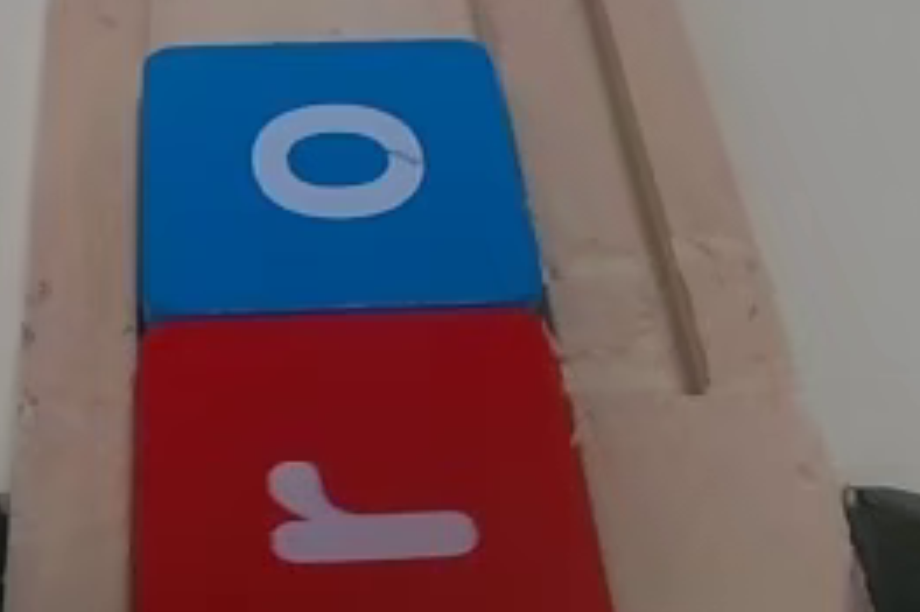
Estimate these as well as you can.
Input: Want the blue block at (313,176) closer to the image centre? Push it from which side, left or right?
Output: Left
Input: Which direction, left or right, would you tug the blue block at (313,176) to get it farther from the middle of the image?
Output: Left
